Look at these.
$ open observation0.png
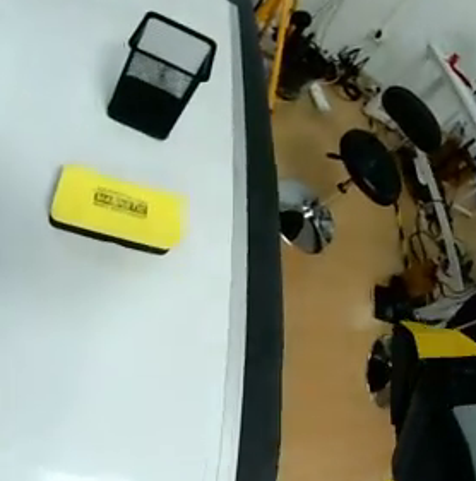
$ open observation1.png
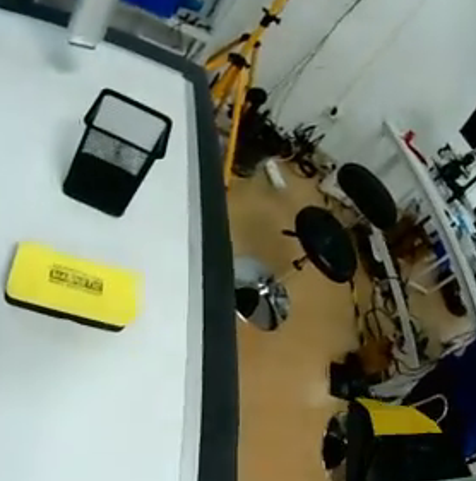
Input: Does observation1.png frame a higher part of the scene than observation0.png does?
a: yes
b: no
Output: a
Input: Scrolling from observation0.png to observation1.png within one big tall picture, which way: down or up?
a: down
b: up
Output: b
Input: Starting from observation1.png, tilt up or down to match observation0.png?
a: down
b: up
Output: a
